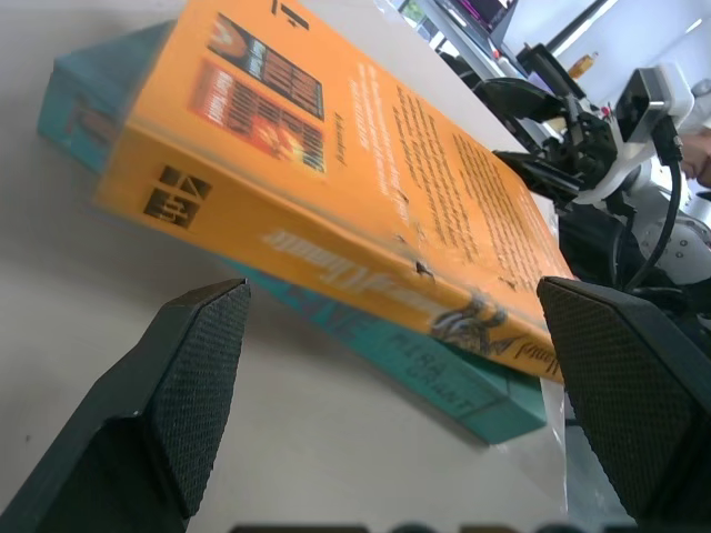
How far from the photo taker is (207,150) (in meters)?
0.108

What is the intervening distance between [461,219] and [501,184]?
88 millimetres

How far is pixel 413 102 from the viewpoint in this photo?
24.8 cm

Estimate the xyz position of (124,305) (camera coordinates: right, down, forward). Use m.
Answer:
(-0.070, 0.011, 0.131)

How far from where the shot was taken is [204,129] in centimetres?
11.3

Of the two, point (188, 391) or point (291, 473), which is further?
point (291, 473)

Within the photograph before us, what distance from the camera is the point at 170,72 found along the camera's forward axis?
118mm

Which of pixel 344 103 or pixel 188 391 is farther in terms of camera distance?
pixel 344 103

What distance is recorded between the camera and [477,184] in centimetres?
23.6

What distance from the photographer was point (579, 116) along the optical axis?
0.373 meters

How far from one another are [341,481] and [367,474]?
13 millimetres

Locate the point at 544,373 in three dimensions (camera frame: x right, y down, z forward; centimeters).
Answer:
(8.7, 4.9, 20.1)

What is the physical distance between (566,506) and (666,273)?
0.262 m

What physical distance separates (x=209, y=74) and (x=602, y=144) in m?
0.334

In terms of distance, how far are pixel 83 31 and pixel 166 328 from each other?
186mm

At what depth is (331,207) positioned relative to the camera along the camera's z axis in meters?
0.130

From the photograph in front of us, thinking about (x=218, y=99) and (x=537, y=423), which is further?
(x=537, y=423)

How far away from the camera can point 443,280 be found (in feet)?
0.491

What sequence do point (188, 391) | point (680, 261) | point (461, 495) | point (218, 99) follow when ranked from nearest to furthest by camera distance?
point (188, 391) → point (218, 99) → point (461, 495) → point (680, 261)

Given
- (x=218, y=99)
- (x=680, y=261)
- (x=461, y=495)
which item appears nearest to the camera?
(x=218, y=99)

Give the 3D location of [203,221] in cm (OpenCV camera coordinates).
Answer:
(-4.1, -1.3, 11.7)

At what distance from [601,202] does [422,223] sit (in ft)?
1.034

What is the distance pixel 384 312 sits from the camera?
0.155 metres
